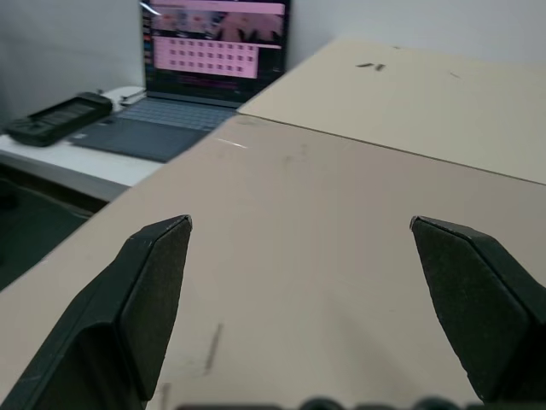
1. Say the depth of the spot at (353,155). Answer in centimetres.
30.4 cm.
2. Say the depth of the spot at (173,395). Answer in centimetres.
13.7 cm.
3. Say the depth of the spot at (173,78). Answer in centimetres.
74.2 cm.
4. Say the depth of the spot at (311,150). Answer in centimetres.
30.9 cm.
5. Say the depth of the spot at (431,178). Answer in centimetres.
27.9 cm.
6. Say the depth of the spot at (386,78). Answer in centimetres.
47.7 cm.
7. How far does the spot at (233,354) lie from the point of view of this shot in centimetres?
15.3 cm.
